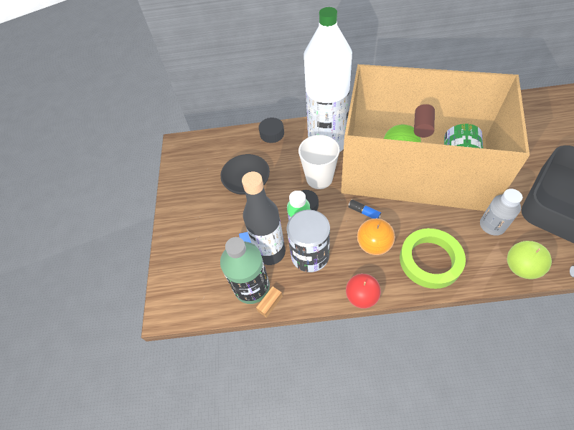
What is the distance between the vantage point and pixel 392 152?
2.295ft

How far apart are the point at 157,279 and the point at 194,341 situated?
622mm

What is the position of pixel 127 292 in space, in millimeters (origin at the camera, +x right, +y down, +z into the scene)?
(-575, 280, 1421)

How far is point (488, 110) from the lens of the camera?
81.7 centimetres

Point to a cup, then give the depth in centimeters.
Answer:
(318,155), 84.2 centimeters

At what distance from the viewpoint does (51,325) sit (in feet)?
4.519

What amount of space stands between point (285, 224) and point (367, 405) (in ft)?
2.276

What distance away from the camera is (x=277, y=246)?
0.712 metres

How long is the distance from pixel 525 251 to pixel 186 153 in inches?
28.51

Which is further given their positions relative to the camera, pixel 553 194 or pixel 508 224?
pixel 553 194

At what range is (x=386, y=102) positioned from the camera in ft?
2.799

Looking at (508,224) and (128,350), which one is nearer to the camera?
(508,224)

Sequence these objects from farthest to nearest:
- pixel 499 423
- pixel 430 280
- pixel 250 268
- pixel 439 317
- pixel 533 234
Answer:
pixel 439 317 > pixel 499 423 > pixel 533 234 > pixel 430 280 > pixel 250 268

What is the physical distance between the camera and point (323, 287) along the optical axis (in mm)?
726

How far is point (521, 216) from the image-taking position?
77.2 centimetres

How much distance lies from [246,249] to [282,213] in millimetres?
216

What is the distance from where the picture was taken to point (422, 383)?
1183 mm

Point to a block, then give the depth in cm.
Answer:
[269, 302], 69.7 cm

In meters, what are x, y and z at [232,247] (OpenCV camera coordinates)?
(-0.082, 0.050, 0.600)

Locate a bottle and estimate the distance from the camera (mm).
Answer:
[245,270], 620 mm
